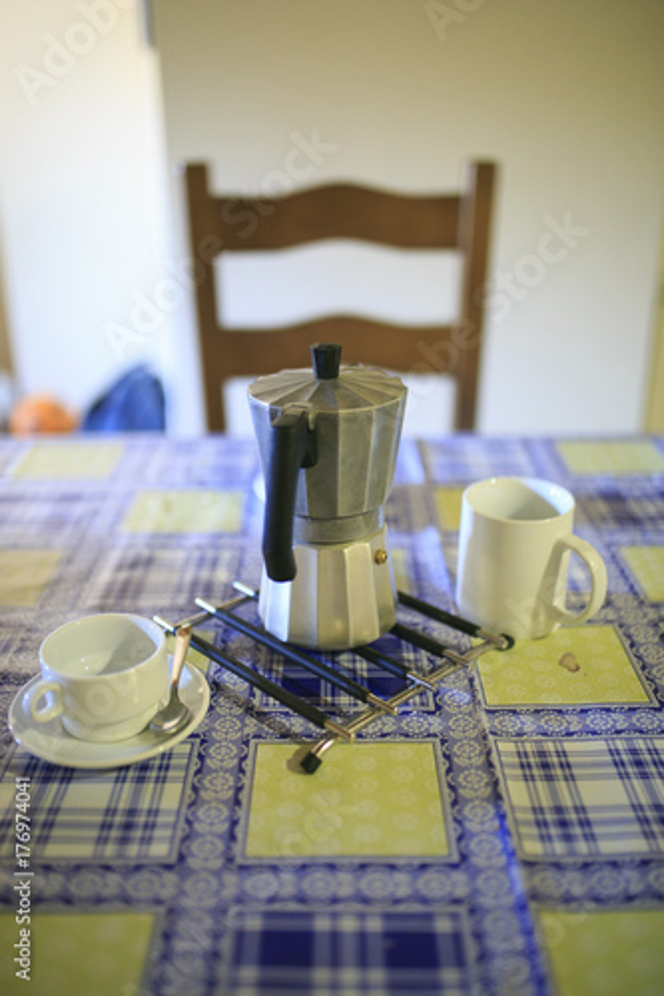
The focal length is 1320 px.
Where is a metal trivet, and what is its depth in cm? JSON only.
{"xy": [333, 674], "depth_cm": 88.4}
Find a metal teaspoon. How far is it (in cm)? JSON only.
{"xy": [174, 702], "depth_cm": 86.1}
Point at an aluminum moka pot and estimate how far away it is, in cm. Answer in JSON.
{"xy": [326, 498], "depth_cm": 88.1}
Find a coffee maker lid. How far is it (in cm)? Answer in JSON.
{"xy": [330, 385], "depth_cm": 87.5}
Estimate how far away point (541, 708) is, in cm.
87.4
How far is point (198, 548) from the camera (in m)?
1.085
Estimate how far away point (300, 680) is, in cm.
90.1
